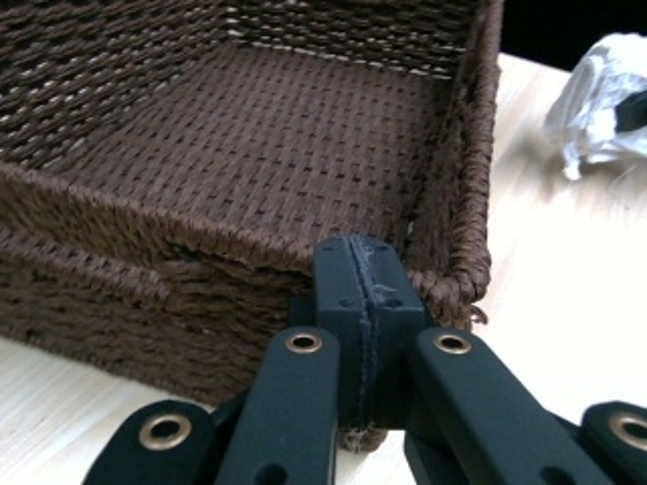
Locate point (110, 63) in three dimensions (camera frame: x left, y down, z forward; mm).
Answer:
(161, -135, 325)

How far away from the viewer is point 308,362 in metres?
0.066

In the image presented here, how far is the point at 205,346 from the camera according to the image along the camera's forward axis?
16.5cm

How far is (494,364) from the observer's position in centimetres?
6.7

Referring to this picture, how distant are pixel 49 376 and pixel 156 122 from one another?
220mm

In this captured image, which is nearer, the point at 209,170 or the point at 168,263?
the point at 168,263

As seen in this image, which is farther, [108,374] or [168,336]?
[108,374]

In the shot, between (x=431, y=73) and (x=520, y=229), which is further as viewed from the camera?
(x=431, y=73)

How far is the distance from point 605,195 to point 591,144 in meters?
0.052

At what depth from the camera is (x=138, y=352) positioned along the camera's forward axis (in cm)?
18.4

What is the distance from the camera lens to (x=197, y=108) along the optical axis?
0.374m

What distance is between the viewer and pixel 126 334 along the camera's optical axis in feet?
0.577

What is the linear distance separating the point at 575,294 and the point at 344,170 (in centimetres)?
17.1

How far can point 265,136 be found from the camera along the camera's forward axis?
13.90 inches

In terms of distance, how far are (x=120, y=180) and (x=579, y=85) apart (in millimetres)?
325

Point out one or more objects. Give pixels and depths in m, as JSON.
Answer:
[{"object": "basket", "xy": [189, 152], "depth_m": 0.330}]

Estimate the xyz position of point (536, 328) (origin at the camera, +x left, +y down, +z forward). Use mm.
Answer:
(-121, 49, 251)

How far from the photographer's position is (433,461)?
0.234ft
